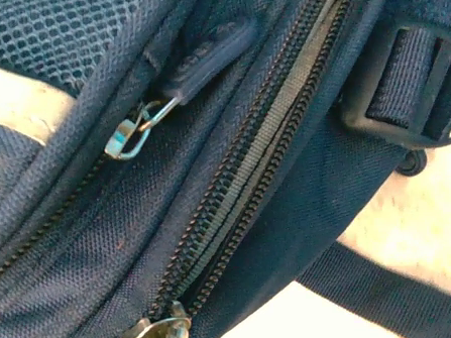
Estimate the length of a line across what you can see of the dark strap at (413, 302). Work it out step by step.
True span ≈ 2.3 cm
Edge pixels: (397, 333), (424, 282)
Span in the image = √((424 − 397)² + (333 − 282)²) = 58 px
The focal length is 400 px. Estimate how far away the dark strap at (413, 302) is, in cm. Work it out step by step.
Depth = focal length × true span / span in the image = 400 × 2.3 / 58 = 15.9 cm
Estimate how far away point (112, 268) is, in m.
0.082
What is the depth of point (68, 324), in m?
0.083
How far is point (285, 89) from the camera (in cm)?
8.8
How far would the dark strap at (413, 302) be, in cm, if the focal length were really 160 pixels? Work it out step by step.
Depth = focal length × true span / span in the image = 160 × 2.3 / 58 = 6.3 cm
